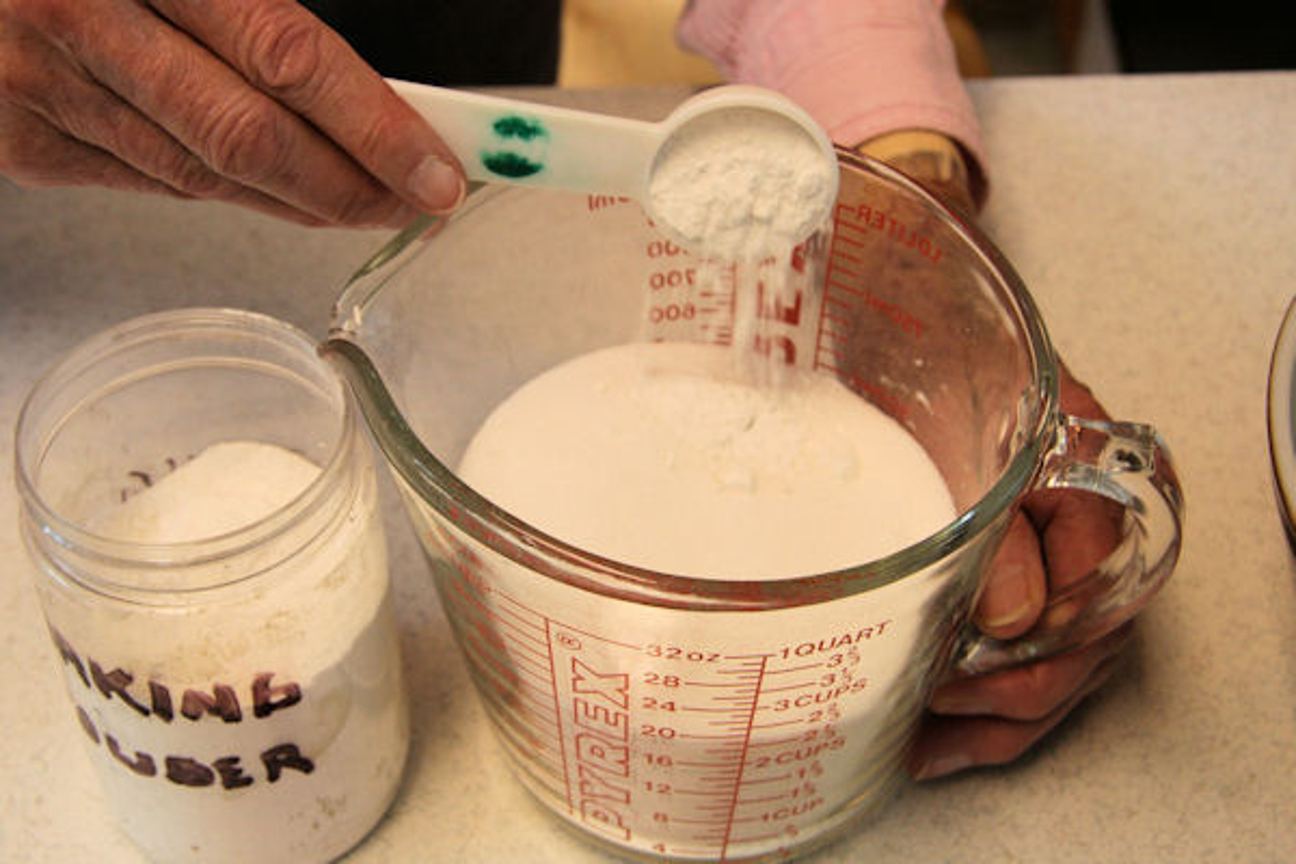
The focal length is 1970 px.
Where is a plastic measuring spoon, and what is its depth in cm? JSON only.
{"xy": [614, 141], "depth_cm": 43.8}
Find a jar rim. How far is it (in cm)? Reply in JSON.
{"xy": [171, 549], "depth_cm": 40.1}
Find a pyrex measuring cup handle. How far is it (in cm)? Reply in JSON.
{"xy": [1128, 560], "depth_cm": 45.0}
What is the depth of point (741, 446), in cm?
48.1
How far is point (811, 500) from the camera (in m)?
0.466
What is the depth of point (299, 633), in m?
0.426
